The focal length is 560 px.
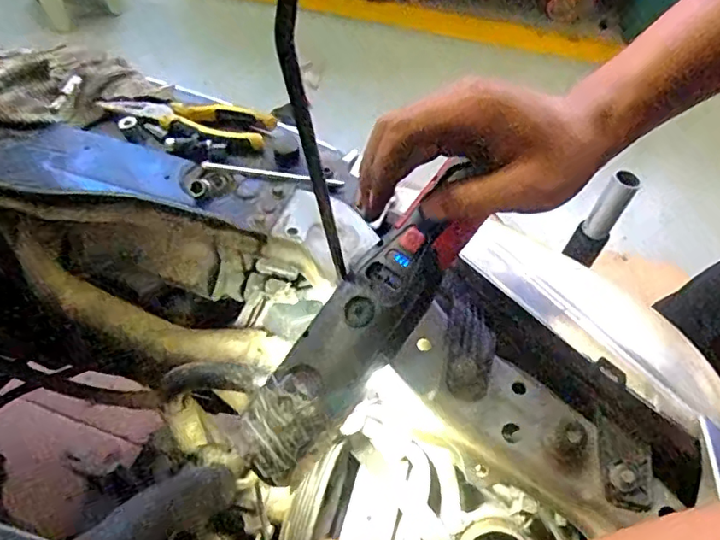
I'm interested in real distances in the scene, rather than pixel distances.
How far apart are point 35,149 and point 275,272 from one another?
25.2 cm

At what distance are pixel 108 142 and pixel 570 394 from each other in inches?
18.58

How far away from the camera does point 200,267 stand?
1.886 feet

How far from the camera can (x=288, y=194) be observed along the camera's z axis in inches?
20.36

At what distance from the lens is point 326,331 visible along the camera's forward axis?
1.302 ft

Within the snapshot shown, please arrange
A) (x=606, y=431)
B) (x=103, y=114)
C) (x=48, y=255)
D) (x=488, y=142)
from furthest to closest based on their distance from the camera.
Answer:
(x=103, y=114), (x=48, y=255), (x=606, y=431), (x=488, y=142)

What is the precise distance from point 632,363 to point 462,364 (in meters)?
0.117

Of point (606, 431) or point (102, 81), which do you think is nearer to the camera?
point (606, 431)

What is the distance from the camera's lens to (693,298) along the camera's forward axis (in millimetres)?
731

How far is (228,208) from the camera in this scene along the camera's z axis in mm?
501

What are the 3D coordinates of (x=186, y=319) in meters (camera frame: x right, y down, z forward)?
(-0.206, 0.060, 0.672)

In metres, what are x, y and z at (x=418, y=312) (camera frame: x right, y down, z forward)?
(0.041, 0.030, 0.396)

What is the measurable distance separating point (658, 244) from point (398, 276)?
0.538 meters

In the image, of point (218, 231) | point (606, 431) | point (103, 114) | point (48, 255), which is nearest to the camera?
point (606, 431)

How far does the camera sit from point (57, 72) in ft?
2.019

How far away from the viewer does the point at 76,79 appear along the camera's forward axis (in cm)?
60.9

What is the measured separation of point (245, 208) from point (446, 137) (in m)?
0.239

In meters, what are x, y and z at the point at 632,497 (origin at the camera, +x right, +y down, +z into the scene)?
(0.173, 0.144, 0.348)

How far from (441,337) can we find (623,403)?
13.1 centimetres

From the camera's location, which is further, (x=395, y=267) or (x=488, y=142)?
(x=395, y=267)

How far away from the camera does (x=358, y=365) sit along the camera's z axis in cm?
38.4

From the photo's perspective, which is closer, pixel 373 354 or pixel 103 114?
pixel 373 354

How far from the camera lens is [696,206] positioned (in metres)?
0.732
